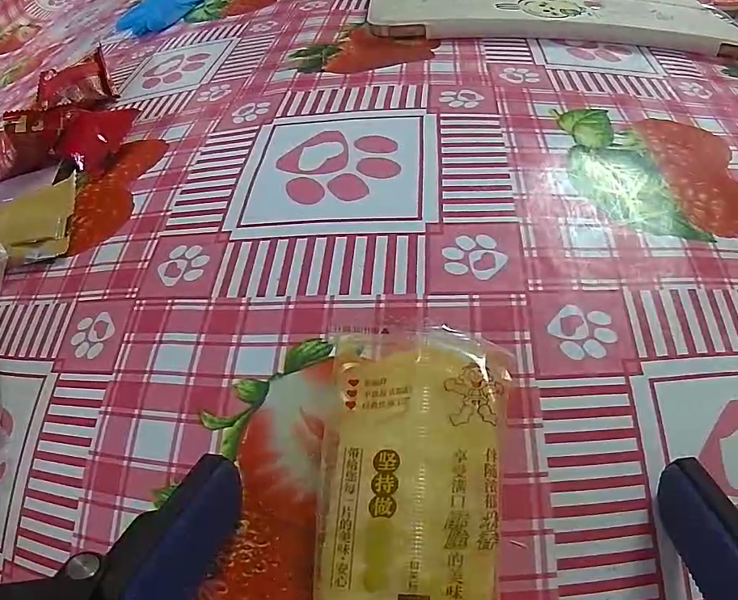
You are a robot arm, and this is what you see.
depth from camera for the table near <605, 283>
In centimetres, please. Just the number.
13.5
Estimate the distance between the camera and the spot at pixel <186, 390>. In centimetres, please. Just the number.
13.2
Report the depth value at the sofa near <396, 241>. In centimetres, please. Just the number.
No sofa visible
